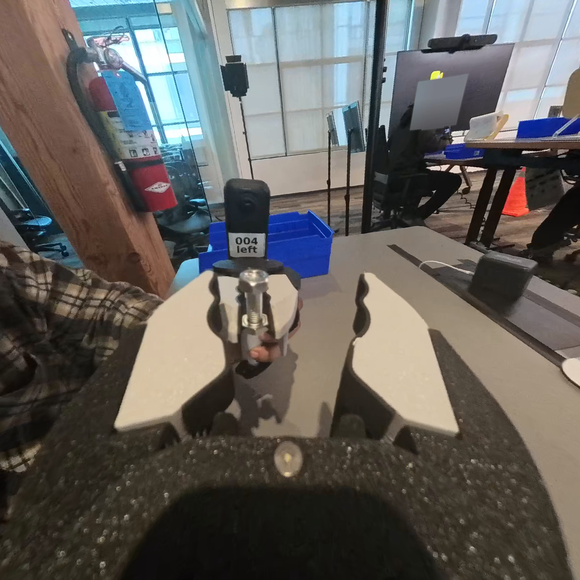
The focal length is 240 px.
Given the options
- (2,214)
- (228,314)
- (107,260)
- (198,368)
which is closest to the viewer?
(198,368)

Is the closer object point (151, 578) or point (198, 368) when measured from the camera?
point (151, 578)

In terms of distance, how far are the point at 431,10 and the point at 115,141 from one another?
574.5 centimetres

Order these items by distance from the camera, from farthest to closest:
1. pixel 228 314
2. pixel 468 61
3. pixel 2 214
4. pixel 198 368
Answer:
pixel 468 61, pixel 2 214, pixel 228 314, pixel 198 368

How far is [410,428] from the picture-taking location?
0.194ft

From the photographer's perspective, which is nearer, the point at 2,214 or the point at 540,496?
the point at 540,496

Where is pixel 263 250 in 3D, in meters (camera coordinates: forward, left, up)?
(0.276, 0.030, 0.045)

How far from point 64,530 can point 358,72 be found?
5874 mm

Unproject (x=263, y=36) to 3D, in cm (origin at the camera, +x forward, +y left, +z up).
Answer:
(381.0, 41.9, 397.5)

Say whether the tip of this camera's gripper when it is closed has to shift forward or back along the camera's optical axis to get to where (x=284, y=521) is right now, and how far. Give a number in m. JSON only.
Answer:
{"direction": "back", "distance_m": 0.102}

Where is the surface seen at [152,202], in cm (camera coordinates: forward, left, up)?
(68.5, 38.6, 24.5)

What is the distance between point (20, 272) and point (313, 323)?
1.325ft

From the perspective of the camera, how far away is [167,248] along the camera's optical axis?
2361mm

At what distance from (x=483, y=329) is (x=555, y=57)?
760.4cm

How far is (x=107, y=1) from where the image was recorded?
9.708ft

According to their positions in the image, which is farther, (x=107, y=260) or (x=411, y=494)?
(x=107, y=260)

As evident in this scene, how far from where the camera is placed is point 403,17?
4008 mm

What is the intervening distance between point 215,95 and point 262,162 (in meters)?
1.212

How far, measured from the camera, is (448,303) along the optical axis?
442 millimetres

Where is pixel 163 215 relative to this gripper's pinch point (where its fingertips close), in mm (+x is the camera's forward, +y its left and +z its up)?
(2177, 1208, 704)

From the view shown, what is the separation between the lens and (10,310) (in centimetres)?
27.9

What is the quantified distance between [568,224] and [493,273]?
6.910ft

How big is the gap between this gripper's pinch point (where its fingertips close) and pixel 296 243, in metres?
0.370

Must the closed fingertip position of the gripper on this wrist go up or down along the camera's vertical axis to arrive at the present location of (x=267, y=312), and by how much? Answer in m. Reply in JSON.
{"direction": "down", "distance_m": 0.025}

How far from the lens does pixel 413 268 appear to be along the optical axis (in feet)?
1.848

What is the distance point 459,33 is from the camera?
4151mm

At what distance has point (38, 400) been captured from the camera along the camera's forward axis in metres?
0.281
